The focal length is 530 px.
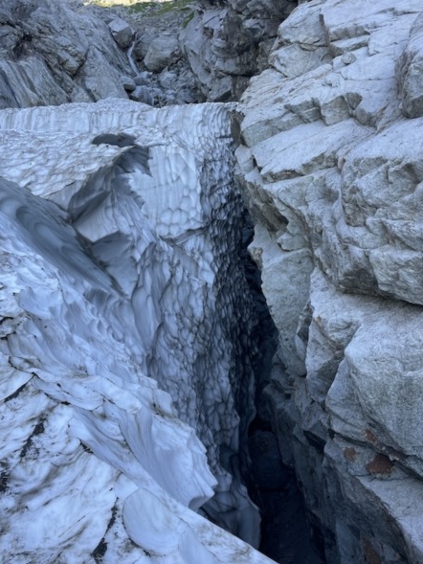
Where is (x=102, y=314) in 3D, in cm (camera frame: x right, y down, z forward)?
(-93, 28, 455)

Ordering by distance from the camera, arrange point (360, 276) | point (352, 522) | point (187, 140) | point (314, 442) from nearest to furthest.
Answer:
point (360, 276) < point (352, 522) < point (314, 442) < point (187, 140)

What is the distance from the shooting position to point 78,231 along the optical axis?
5128 millimetres

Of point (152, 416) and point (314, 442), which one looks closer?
point (152, 416)

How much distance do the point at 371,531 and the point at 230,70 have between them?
14.1 meters

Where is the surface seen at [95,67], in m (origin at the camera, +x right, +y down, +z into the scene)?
(-3.66, -6.75, 16.83)

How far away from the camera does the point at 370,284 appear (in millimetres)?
3709

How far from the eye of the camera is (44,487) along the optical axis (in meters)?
2.01

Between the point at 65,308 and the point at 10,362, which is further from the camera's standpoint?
the point at 65,308

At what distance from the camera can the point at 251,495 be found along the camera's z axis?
6.83 metres

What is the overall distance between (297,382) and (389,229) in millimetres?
2705

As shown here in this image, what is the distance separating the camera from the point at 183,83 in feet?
63.3

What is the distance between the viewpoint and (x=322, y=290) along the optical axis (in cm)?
425

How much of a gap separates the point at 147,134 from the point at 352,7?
3.24 metres

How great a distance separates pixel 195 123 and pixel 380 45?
3.27 m

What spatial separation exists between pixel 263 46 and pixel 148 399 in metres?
13.0

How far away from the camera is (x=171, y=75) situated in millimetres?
19650

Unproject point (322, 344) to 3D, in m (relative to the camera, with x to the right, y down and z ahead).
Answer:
(0.85, 0.47, 4.04)

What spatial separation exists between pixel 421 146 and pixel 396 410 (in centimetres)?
166

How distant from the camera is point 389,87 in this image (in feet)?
16.0

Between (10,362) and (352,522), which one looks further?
(352,522)

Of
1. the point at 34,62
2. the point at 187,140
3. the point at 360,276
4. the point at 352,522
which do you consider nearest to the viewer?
the point at 360,276

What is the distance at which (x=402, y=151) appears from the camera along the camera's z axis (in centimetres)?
350
